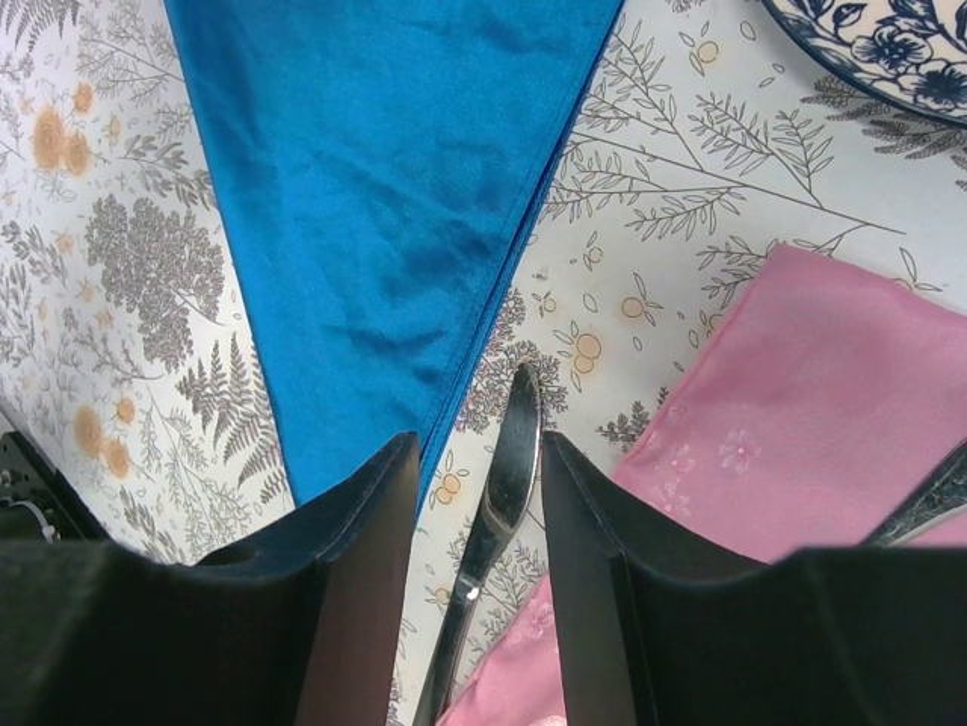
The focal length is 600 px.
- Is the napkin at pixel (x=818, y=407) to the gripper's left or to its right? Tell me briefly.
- Right, as far as I can tell.
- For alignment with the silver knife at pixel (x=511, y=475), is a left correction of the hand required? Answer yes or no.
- No.
